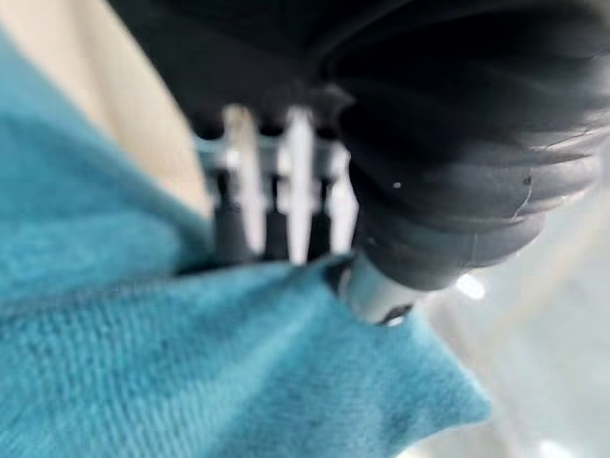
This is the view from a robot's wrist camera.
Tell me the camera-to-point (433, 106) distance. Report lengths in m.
0.061 m
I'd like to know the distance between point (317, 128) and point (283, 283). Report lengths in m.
0.059 m
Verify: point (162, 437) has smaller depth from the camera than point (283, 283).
yep
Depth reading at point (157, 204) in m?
0.138 m
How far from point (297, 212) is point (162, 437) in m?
0.095 m
